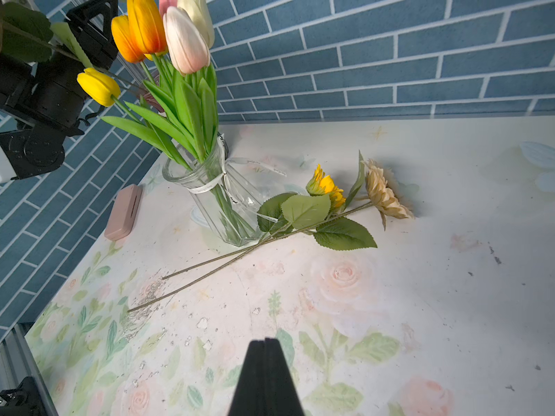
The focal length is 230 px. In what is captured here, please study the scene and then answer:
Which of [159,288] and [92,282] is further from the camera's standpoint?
[92,282]

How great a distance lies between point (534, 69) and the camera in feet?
1.178

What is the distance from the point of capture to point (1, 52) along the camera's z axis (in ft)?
0.865

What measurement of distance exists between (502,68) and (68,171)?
36.70 inches

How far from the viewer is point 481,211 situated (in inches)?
13.20

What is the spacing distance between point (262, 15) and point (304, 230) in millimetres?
377

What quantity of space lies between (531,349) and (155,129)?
49.6 cm

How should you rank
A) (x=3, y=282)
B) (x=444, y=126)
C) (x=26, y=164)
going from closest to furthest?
(x=26, y=164)
(x=444, y=126)
(x=3, y=282)

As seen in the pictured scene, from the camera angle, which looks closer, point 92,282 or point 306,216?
point 306,216

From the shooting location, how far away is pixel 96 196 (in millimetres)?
669

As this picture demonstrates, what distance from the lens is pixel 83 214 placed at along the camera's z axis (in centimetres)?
64.7

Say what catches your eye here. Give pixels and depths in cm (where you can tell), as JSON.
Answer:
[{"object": "cream sunflower", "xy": [386, 196], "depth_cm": 32.1}, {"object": "clear vase", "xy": [228, 205]}, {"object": "flat pink case", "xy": [124, 212], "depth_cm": 59.9}, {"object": "small yellow sunflower", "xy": [325, 188], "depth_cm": 36.3}]

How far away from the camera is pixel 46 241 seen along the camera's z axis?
0.584 meters

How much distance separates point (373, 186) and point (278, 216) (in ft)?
0.506

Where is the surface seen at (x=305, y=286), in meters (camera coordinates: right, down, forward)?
(0.042, 0.112, 0.357)

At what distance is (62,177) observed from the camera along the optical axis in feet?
1.944

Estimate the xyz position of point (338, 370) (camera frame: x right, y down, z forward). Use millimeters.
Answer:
(74, 186, 288)

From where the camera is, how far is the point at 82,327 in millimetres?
473
